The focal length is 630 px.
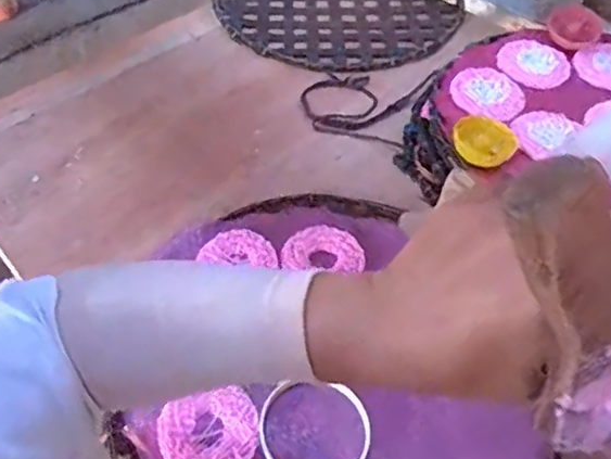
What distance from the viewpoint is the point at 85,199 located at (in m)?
0.70

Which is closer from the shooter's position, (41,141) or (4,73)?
(41,141)

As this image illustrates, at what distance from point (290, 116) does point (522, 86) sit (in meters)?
0.28

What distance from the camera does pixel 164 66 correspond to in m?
0.85

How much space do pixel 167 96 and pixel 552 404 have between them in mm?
669

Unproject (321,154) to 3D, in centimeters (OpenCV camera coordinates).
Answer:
(1.9, -9.2, 76.5)

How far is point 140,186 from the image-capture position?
73.0 cm

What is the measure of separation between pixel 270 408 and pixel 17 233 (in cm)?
33.1

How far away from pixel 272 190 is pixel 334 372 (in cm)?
46.9

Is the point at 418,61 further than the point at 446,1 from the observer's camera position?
No

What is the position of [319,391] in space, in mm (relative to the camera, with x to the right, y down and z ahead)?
(10, 137, 567)

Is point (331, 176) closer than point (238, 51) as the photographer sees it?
Yes

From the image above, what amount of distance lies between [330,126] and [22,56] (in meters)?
0.69

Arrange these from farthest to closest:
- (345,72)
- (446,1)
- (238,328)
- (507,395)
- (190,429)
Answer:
(446,1), (345,72), (190,429), (238,328), (507,395)

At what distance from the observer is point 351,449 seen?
533 mm

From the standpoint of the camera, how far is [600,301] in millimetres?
216

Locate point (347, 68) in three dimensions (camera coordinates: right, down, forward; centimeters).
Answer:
(5.8, -22.5, 86.7)

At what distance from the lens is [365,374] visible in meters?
0.29

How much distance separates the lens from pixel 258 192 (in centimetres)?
74.4

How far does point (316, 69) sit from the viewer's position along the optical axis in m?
0.87

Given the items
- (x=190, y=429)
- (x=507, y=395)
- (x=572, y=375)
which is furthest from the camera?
(x=190, y=429)

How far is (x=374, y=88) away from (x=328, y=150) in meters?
0.14

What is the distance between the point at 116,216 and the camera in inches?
27.59
